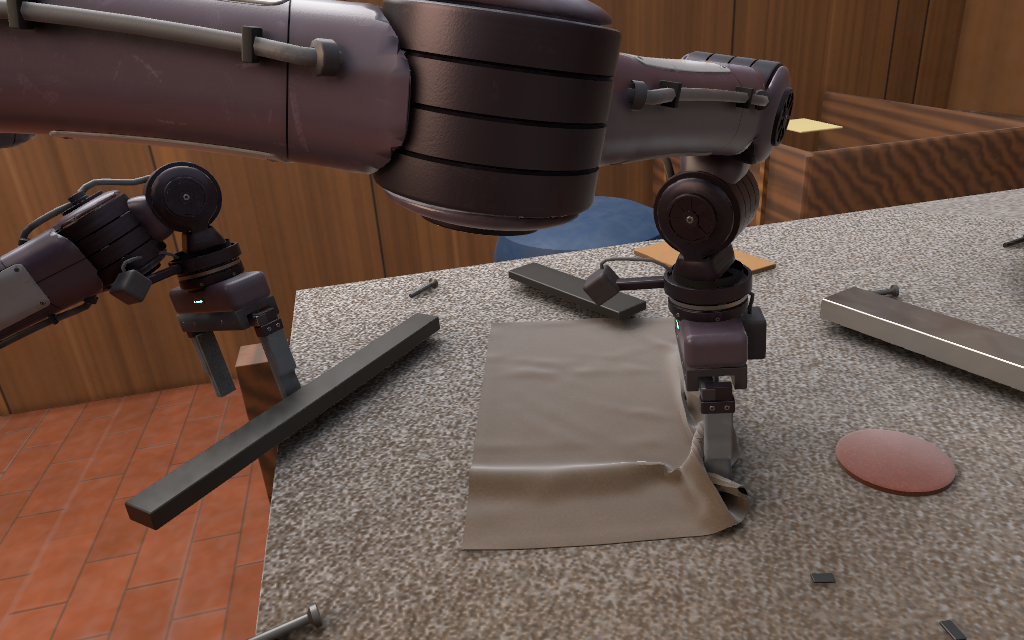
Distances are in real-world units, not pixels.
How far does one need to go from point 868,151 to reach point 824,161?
0.120 meters

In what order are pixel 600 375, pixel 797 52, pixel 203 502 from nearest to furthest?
pixel 600 375
pixel 203 502
pixel 797 52

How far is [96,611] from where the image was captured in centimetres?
155.9

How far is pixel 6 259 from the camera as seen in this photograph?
0.635 metres

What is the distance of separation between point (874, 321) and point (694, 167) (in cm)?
38.5

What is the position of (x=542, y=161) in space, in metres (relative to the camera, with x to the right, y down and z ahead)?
(0.011, -0.058, 0.259)

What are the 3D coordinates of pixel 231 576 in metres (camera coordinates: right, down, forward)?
(-0.643, 0.588, 1.630)

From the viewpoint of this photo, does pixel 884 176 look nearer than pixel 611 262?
No

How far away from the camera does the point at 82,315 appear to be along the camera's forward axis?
2.330 m

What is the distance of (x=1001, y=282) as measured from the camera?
36.72 inches

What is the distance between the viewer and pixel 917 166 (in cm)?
178.4

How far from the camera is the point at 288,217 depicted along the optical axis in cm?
236.2

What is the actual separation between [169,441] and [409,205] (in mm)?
2195

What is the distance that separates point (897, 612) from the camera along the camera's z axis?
461 mm

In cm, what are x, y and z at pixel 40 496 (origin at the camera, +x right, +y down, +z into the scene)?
(-130.2, 48.7, 196.2)

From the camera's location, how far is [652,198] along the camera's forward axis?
103.93 inches

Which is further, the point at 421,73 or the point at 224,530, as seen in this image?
the point at 224,530

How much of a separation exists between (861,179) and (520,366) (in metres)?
1.345

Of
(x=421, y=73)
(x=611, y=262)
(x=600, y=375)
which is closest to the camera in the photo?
(x=421, y=73)

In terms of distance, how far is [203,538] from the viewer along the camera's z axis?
1757 mm

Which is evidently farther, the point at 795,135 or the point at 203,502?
the point at 795,135

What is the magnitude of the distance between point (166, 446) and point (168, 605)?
0.705 meters

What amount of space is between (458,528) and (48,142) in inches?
85.25
